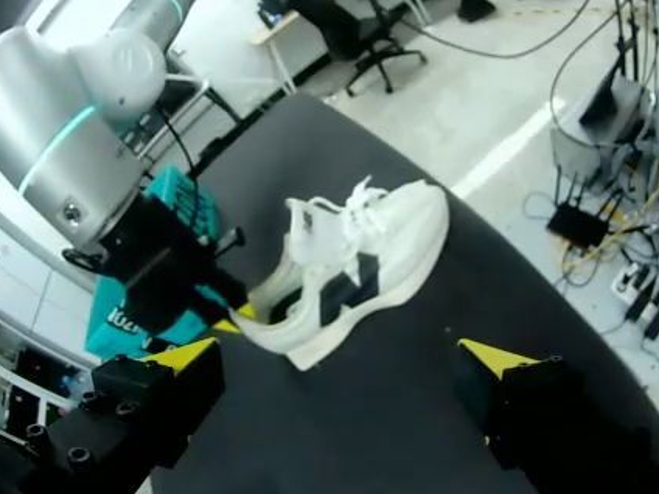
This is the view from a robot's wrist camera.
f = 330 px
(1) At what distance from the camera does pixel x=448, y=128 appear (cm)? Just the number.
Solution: 160.0
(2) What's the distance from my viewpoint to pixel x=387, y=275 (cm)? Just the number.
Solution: 36.3
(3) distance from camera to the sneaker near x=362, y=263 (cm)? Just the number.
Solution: 36.0
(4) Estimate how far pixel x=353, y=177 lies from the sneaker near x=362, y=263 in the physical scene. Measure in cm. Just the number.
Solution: 23.8
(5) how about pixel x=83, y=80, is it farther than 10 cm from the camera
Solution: Yes
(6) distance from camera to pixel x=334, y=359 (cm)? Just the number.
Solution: 38.9
